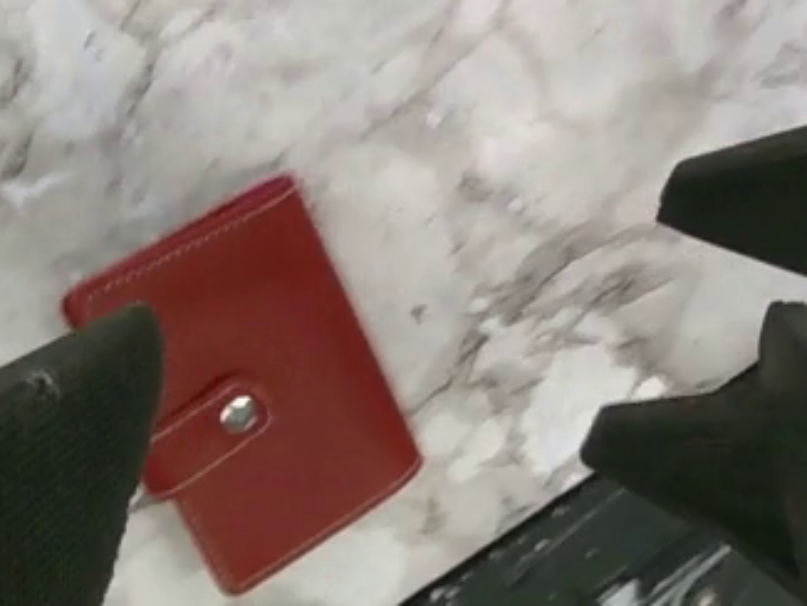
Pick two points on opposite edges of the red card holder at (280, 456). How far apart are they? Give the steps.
Real size ≈ 10.3 cm
Edges: (174, 236), (318, 542)
Size in the image = √((318 − 174)² + (542 − 236)²) = 338 px
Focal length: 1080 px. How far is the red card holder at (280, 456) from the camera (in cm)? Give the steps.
Distance = focal length × real size ÷ size in the image = 1080 × 10.3 ÷ 338 = 32.9 cm
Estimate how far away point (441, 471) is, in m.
0.373
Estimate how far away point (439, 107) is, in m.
0.365
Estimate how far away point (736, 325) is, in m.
0.454
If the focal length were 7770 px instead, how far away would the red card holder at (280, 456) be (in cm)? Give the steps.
Distance = focal length × real size ÷ size in the image = 7770 × 10.3 ÷ 338 = 236.8 cm
